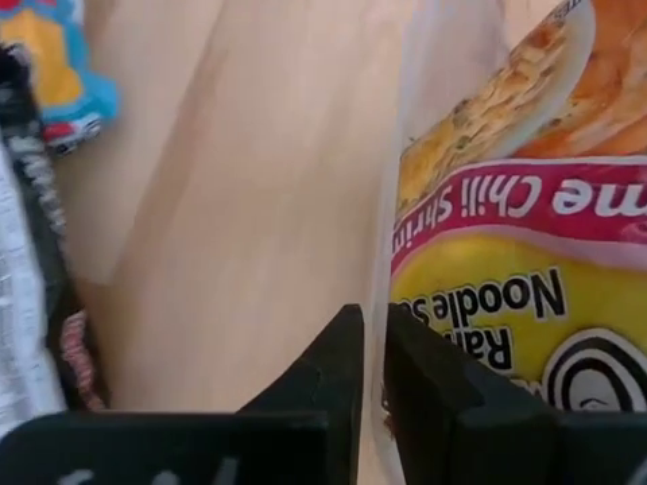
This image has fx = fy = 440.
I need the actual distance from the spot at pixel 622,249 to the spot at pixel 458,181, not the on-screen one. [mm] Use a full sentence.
Measured point to point, the spot at pixel 622,249 and the spot at pixel 458,181 are 38 mm apart.
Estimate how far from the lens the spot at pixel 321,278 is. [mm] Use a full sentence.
As far as I can tell, the spot at pixel 321,278 is 174 mm from the camera.
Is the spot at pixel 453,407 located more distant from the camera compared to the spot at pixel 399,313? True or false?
false
